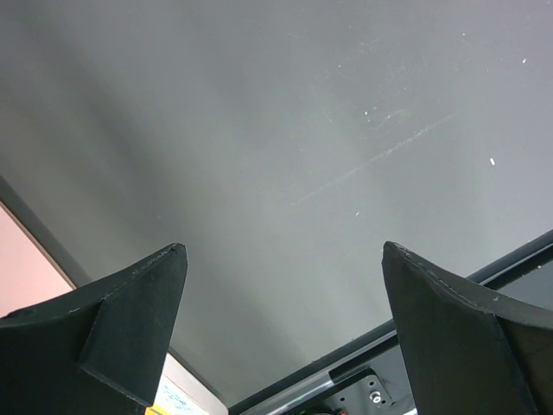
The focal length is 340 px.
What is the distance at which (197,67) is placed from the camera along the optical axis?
251 mm

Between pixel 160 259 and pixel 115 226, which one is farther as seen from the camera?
pixel 115 226

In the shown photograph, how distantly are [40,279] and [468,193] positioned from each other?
0.39m

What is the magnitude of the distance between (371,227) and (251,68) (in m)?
0.18

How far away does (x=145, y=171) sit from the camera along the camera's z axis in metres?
0.27

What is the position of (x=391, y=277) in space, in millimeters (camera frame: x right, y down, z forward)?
(45, 28, 136)

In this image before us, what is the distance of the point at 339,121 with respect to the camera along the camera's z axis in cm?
28.5

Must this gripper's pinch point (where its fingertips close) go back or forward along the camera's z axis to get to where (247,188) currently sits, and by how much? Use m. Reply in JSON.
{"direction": "forward", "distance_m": 0.145}

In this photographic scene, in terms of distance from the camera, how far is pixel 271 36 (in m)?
0.25

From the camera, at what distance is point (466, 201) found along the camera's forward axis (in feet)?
1.11

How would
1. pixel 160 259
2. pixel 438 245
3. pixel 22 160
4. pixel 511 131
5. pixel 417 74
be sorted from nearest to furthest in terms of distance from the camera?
1. pixel 160 259
2. pixel 22 160
3. pixel 417 74
4. pixel 511 131
5. pixel 438 245

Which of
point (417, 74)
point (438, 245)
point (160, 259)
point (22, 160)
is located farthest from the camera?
point (438, 245)

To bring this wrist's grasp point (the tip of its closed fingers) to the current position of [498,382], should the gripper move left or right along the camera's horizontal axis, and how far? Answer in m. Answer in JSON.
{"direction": "right", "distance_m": 0.044}

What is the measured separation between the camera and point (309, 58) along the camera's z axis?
0.859ft

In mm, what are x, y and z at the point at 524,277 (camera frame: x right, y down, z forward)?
(284, 81, 390)

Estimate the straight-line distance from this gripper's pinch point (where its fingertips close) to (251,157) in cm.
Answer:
15.0

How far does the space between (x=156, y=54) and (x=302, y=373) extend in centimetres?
36.0

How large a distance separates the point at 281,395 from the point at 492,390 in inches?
14.91

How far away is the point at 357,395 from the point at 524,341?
0.41 m

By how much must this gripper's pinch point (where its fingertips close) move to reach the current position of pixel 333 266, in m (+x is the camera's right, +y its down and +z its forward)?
(0.052, 0.040, 0.191)

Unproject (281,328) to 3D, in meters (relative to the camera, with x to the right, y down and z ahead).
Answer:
(0.000, 0.128, 0.359)

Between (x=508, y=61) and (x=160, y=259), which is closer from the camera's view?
(x=160, y=259)

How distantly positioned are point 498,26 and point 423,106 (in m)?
0.09

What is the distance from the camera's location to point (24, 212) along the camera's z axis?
0.27 meters

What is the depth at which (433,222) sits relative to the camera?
0.34 m

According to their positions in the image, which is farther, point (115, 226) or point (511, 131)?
point (511, 131)

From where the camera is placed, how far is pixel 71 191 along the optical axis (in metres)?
0.27
